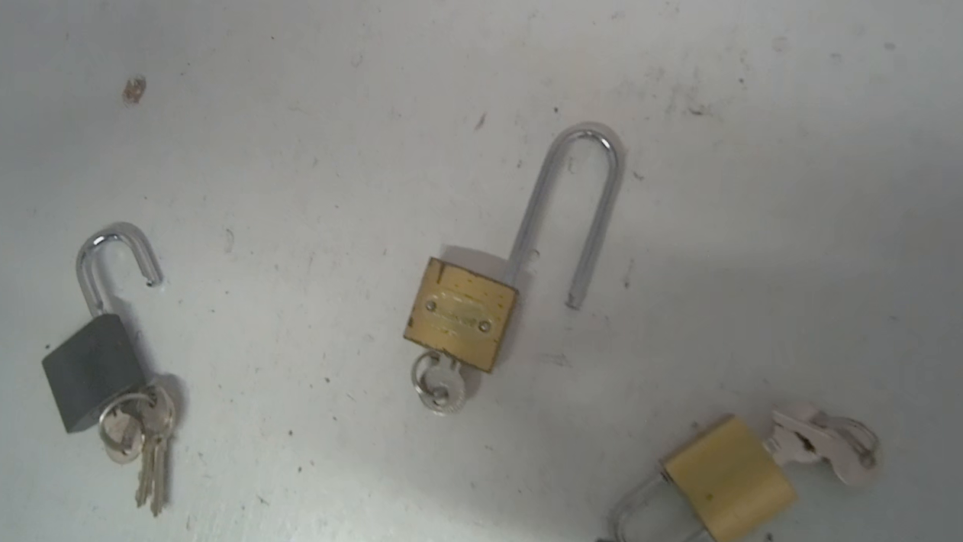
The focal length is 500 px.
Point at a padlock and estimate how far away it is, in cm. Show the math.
Location: (724, 469)
Edges: (614, 531), (858, 422)
Apparent size = sqrt((858 - 614)**2 + (531 - 422)**2) = 267 px
Real size ~ 7.1 cm
Distance from the camera = focal length * real size / apparent size = 500 * 7.1 / 267 = 13.3 cm
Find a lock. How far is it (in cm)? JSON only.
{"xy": [93, 367], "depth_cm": 18.6}
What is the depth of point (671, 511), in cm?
14.5
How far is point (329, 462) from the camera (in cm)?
17.1
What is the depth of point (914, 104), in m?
0.144
